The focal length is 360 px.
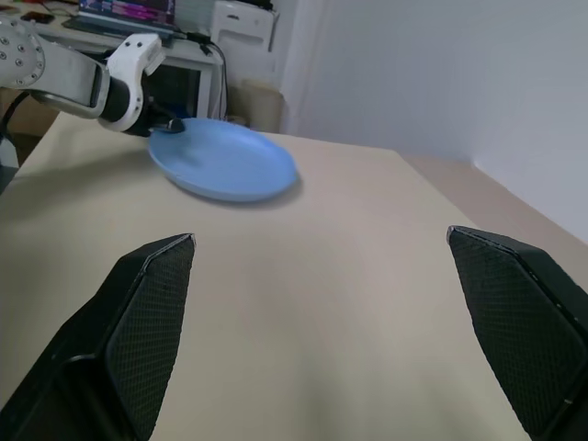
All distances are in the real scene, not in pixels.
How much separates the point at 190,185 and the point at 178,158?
8.2 cm

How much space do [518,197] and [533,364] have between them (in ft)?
2.232

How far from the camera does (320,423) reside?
225 mm

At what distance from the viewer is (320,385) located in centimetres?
24.6

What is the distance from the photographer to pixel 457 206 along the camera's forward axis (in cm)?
56.8

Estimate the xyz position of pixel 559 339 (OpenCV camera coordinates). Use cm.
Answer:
(4.6, 2.0, 6.1)

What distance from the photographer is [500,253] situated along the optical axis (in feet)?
0.252

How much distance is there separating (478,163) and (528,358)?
2.396 ft

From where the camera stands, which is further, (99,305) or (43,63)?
(43,63)

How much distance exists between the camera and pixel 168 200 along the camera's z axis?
39.4 cm

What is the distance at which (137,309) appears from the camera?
6.5 centimetres

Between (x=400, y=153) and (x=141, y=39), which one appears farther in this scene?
(x=400, y=153)

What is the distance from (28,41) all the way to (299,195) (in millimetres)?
316

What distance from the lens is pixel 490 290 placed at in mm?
81

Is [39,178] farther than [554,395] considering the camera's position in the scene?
Yes

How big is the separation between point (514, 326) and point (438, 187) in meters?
0.594

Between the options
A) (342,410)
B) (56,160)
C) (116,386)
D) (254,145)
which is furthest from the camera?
(254,145)

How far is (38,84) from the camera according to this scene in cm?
31.4

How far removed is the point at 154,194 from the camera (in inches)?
15.62

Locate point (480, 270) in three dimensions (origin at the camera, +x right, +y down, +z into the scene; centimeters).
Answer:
(4.5, 1.2, 8.5)

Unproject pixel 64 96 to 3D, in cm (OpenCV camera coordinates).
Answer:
(-21.3, -11.7, 33.9)

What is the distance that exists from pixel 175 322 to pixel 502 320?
0.239 feet

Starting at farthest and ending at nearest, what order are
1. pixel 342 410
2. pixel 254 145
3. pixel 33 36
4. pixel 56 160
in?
pixel 254 145, pixel 56 160, pixel 33 36, pixel 342 410
